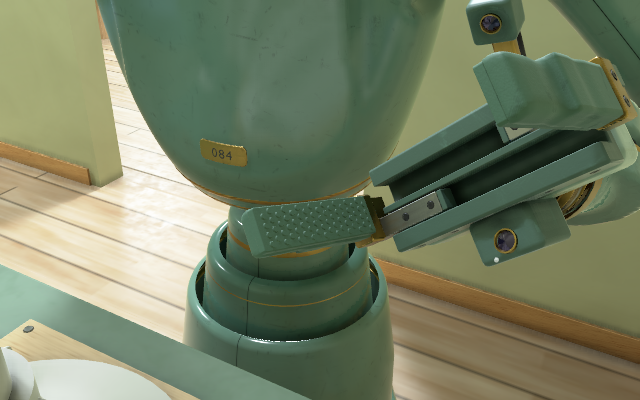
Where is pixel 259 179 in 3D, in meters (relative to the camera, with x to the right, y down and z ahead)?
(-0.067, -0.023, 0.647)

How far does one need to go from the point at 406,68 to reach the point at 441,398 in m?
1.03

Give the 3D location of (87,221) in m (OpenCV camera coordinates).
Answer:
(-0.818, 0.076, 2.045)

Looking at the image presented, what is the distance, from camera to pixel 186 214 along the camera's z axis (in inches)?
82.69

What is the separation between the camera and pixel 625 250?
55.02 inches

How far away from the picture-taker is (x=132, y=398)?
0.45m

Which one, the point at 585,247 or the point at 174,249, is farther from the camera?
the point at 174,249

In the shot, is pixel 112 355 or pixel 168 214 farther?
pixel 168 214

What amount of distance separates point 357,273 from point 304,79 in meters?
0.34

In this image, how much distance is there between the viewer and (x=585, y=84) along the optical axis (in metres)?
0.19

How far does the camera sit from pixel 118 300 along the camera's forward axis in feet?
5.50

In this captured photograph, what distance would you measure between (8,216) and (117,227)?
0.41 m

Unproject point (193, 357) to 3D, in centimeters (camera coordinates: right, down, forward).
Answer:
(-11.6, 14.4, 53.2)

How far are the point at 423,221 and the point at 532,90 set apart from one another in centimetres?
13.3

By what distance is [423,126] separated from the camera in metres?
1.51

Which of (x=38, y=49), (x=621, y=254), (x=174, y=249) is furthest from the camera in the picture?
(x=38, y=49)

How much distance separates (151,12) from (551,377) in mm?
1303

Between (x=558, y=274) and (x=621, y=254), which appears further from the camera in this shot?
(x=558, y=274)

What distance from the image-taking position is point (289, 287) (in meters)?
0.78

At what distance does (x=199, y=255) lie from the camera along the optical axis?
1879 millimetres

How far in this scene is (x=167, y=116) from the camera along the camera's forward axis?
26.31 inches

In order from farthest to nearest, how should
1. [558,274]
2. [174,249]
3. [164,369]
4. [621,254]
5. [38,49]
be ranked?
[38,49], [174,249], [558,274], [621,254], [164,369]

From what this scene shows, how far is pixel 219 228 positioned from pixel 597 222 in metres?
0.62
